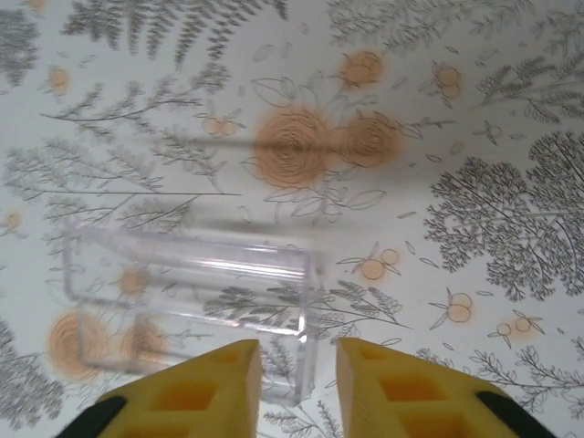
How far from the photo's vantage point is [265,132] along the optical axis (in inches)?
7.77

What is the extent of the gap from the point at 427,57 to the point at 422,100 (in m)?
0.023

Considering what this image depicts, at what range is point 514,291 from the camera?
6.91 inches

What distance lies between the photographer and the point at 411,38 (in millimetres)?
186

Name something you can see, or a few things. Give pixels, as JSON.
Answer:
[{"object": "transparent tray", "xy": [182, 265]}]

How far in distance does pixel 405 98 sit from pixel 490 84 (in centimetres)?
4.2

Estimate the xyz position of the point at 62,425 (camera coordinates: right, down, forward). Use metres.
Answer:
(-0.140, 0.125, 0.213)

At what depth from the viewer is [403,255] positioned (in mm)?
184

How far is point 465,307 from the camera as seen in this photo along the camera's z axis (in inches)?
7.05

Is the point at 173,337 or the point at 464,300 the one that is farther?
the point at 173,337

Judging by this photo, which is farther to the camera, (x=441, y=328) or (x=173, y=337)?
(x=173, y=337)

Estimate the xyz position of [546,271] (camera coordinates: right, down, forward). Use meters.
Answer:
(0.124, 0.026, 0.174)

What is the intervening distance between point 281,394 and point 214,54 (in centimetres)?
19.4

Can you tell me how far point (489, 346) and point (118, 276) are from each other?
20.7cm

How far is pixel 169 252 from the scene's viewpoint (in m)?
0.204

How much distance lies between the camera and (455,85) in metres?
0.182

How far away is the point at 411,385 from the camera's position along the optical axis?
71 mm
